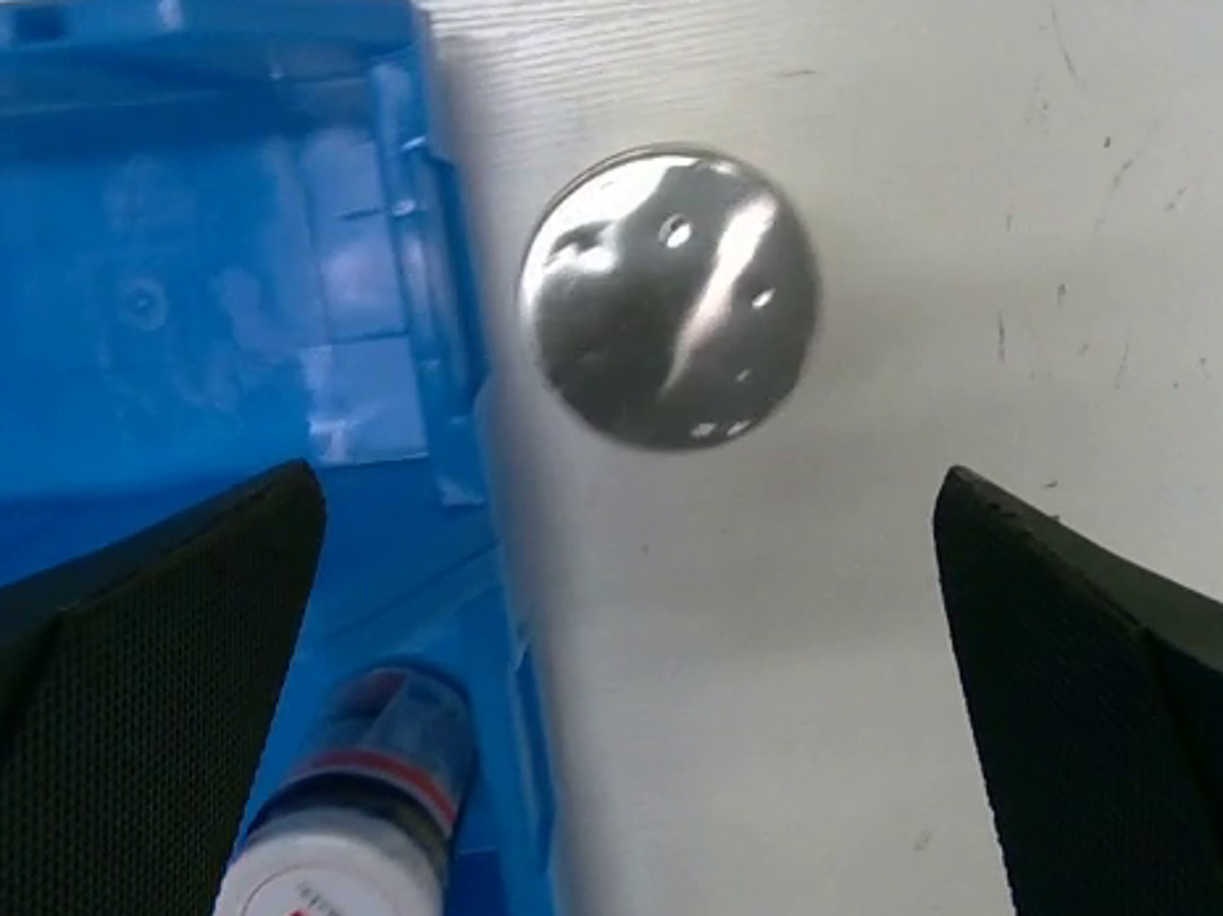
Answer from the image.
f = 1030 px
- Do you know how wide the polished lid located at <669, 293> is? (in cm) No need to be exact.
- It's about 10 centimetres across.
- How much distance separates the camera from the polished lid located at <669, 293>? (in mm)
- Estimated at 339 millimetres.
